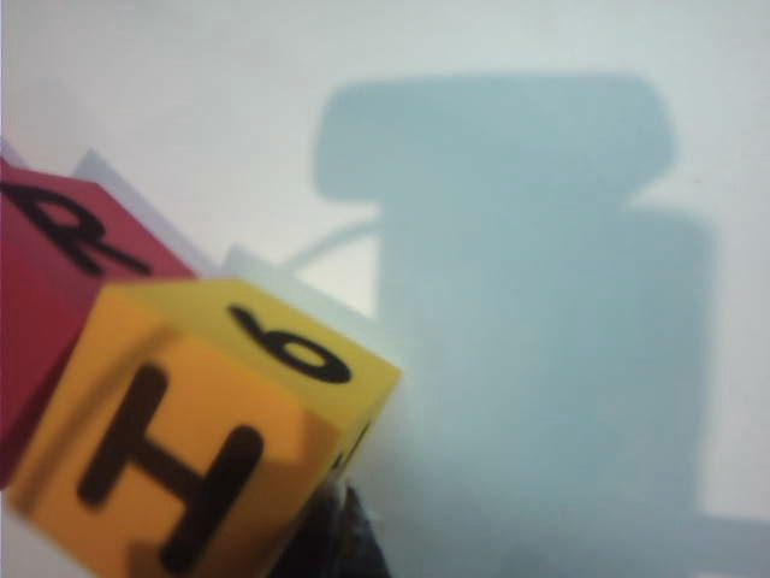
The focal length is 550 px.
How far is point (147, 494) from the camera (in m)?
0.09
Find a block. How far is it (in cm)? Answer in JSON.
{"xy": [207, 403], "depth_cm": 8.7}
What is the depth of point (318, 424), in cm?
8.6
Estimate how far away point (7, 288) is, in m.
0.10
